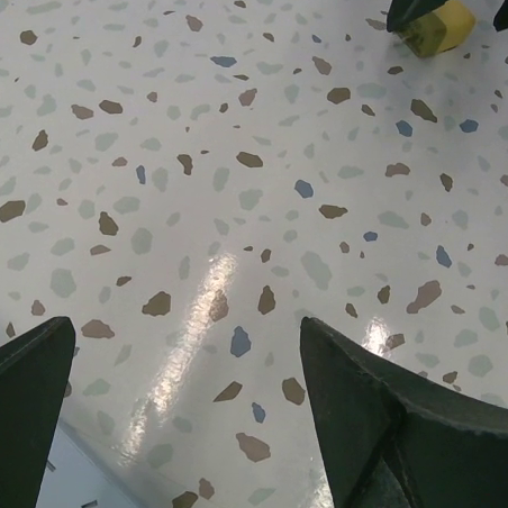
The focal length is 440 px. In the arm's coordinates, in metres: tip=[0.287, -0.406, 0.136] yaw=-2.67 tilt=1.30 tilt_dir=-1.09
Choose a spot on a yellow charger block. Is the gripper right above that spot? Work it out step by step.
Yellow charger block: pixel (443, 28)
Where the gripper would land: (201, 387)
Error right in the image ≈ 0.195 m
Error up in the image ≈ 0.270 m
Image right, in the arm's axes = (cos(yaw), sin(yaw)) = (cos(-2.67), sin(-2.67)) = (-0.891, -0.454)
Image up, in the arm's axes = (-sin(yaw), cos(yaw)) = (0.454, -0.891)
Move = error right * image right + error up * image up = 0.195 * (-0.891, -0.454) + 0.270 * (0.454, -0.891) = (-0.051, -0.329) m
Target = tip + move = (0.287, -0.406) + (-0.051, -0.329) = (0.236, -0.735) m
Distance to move = sqrt((-0.051)^2 + (-0.329)^2) = 0.333 m
Lined up (within 0.02 m)? 0.333 >= 0.02, so no
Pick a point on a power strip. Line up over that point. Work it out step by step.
Power strip: pixel (79, 491)
Where the gripper would land: (201, 387)
Error right in the image ≈ -0.059 m
Error up in the image ≈ -0.054 m
Image right, in the arm's axes = (cos(yaw), sin(yaw)) = (cos(-2.67), sin(-2.67)) = (-0.891, -0.454)
Image up, in the arm's axes = (-sin(yaw), cos(yaw)) = (0.454, -0.891)
Move = error right * image right + error up * image up = -0.059 * (-0.891, -0.454) + (-0.054) * (0.454, -0.891) = (0.028, 0.075) m
Target = tip + move = (0.287, -0.406) + (0.028, 0.075) = (0.315, -0.331) m
Distance to move = sqrt(0.028^2 + 0.075^2) = 0.080 m
Lined up before moving (within 0.02 m)? 0.080 >= 0.02, so no
